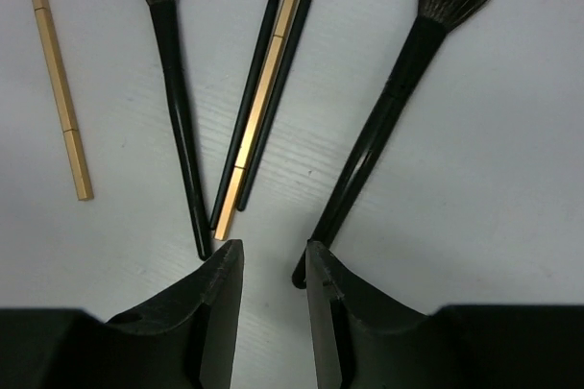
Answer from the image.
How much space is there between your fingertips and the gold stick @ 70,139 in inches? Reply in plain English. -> From the end effector fingertips to the gold stick @ 70,139 it is 5.4 inches.
